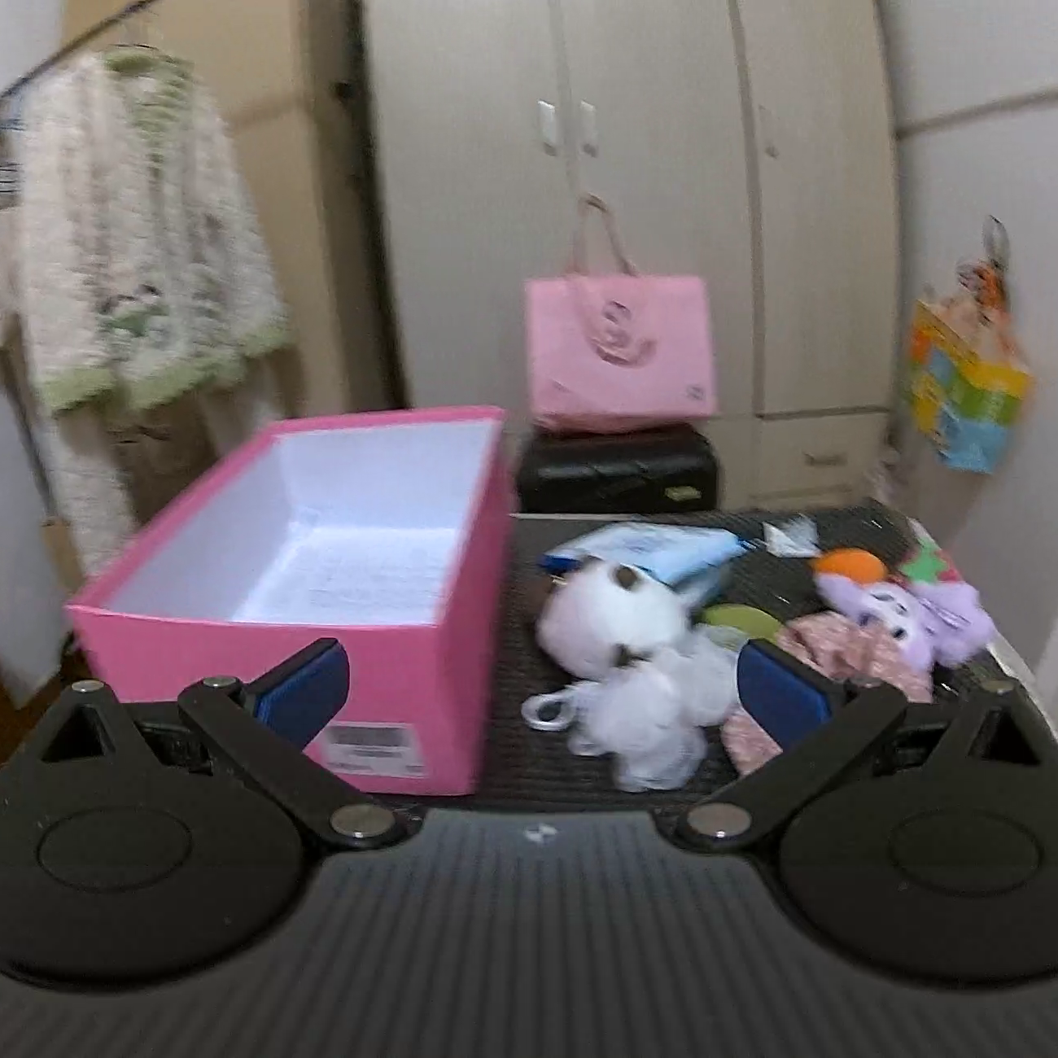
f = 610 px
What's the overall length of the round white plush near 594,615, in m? About 0.076 m, I think.
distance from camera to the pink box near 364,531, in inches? About 20.6 in from the camera.
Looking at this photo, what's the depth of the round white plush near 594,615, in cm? Roughly 31.4 cm from the viewpoint.
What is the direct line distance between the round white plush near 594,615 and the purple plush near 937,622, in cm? About 20.5 cm.
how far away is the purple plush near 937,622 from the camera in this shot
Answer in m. About 0.294 m.
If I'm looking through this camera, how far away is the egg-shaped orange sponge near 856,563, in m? About 0.365 m from the camera.
